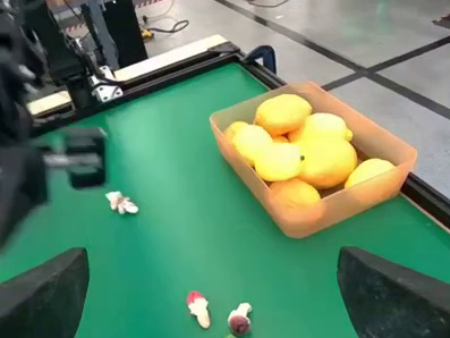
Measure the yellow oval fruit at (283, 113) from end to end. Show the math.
Real span ≈ 8.1 cm
Edges: (255, 124), (309, 104)
Span in pixels = sqrt((309 - 255)^2 + (124 - 104)^2) = 58 px
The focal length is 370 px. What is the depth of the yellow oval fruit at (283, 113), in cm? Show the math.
Distance from the camera = focal length * real span / span in pixels = 370 * 8.1 / 58 = 51.7 cm
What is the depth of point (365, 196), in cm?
45.8
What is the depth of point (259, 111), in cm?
56.1
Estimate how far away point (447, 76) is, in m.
2.145
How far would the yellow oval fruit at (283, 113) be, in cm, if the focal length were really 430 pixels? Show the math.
Distance from the camera = focal length * real span / span in pixels = 430 * 8.1 / 58 = 60.1 cm
